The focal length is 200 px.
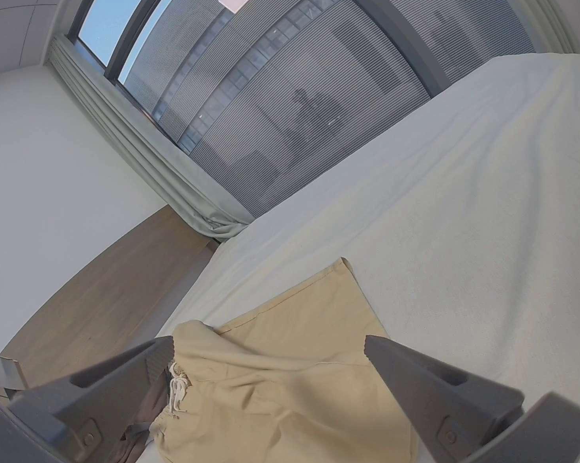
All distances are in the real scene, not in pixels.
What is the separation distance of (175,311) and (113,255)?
43.9 centimetres

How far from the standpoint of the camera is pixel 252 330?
36.3cm

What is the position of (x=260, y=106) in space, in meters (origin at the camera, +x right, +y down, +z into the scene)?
(-0.150, -0.695, 1.034)

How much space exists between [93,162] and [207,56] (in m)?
0.986

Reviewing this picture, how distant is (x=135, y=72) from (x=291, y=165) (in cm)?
130.1

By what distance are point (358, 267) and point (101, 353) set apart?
40.66 inches

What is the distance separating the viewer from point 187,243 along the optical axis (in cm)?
118.8

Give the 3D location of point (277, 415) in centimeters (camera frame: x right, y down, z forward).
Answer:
(-0.9, 19.5, 17.1)

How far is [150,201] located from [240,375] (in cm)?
133.0

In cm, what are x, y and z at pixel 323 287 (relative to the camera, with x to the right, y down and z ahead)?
(5.5, 9.1, 32.4)

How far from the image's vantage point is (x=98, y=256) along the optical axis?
75.8cm

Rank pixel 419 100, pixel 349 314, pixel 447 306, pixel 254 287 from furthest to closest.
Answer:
pixel 419 100
pixel 254 287
pixel 349 314
pixel 447 306

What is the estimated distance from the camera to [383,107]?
0.935 metres

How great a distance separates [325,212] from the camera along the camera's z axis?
22.59 inches

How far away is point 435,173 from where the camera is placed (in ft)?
1.103

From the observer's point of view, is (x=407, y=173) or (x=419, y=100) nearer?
(x=407, y=173)

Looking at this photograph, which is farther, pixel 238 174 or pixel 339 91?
pixel 238 174

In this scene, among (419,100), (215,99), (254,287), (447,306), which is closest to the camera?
(447,306)

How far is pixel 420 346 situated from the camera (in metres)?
0.159

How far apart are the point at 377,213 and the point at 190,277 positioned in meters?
1.070

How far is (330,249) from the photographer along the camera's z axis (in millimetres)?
405

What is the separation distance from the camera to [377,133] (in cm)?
101.0
